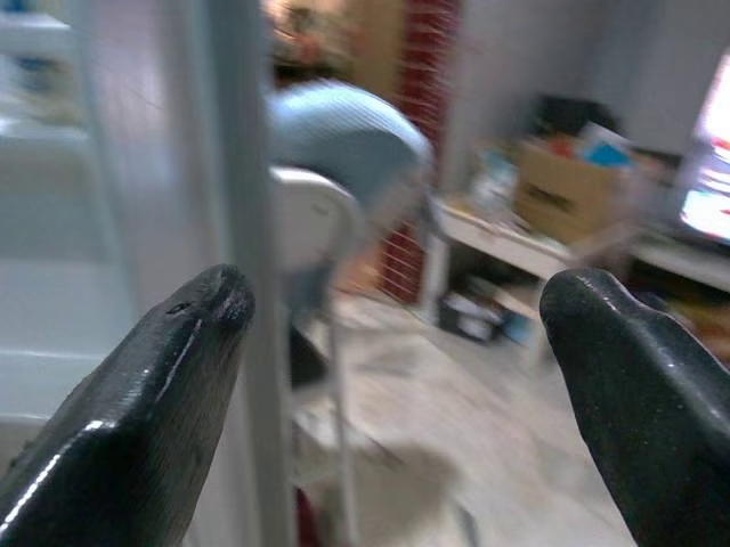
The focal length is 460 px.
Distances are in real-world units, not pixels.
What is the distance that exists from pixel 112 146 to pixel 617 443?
0.699 feet

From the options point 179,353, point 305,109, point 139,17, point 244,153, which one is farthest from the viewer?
point 305,109

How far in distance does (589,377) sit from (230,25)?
24.5cm

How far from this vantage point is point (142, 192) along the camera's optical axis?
0.216 m

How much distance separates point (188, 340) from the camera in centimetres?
7.0

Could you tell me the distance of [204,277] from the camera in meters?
0.092

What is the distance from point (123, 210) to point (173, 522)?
0.186 meters

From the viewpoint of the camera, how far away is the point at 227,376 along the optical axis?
0.289 ft

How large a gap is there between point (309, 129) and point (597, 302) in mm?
476

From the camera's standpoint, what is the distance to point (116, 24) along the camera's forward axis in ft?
0.597

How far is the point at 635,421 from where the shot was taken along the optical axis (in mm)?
69

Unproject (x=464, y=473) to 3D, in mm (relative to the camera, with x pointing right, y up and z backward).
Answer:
(229, -461, -1025)

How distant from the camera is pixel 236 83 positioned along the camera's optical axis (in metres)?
0.255

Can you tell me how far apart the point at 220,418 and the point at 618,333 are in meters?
0.073

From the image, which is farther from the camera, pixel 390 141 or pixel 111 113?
pixel 390 141

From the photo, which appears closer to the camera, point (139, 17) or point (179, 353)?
point (179, 353)

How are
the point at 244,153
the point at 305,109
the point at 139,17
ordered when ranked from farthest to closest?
1. the point at 305,109
2. the point at 244,153
3. the point at 139,17

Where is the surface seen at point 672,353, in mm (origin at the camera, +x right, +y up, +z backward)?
(46, -12, -67)

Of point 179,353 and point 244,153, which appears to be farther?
point 244,153

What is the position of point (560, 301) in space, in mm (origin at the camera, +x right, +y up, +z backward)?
(41, -7, -94)

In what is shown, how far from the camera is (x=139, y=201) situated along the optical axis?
218 mm

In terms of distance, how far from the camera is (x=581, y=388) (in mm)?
85

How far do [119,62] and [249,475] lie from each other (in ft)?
1.042
